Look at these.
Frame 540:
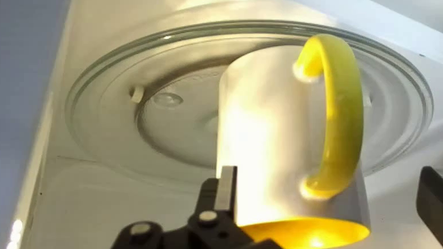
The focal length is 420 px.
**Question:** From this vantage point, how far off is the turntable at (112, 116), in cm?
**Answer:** 29.5cm

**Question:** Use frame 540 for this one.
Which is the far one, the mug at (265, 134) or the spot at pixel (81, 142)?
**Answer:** the spot at pixel (81, 142)

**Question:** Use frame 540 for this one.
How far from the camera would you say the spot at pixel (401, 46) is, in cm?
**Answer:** 23.3cm

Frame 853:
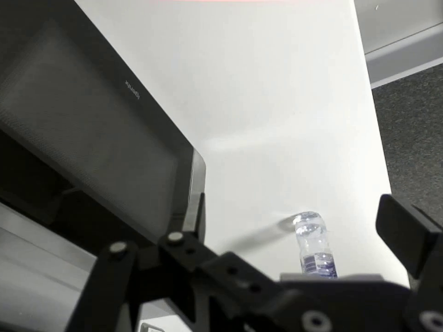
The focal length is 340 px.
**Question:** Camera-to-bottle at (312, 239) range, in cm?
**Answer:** 71.2cm

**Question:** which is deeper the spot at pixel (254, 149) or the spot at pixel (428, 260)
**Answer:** the spot at pixel (254, 149)

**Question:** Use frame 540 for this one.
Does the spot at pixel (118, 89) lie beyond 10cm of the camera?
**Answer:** yep

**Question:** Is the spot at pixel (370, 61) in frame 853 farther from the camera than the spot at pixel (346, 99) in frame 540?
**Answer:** yep

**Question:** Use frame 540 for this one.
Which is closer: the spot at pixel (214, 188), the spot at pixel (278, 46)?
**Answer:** the spot at pixel (214, 188)

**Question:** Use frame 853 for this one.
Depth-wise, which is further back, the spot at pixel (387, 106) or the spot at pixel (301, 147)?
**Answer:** the spot at pixel (387, 106)

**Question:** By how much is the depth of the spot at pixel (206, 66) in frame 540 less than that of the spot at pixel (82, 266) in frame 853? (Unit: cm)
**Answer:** 5.9cm

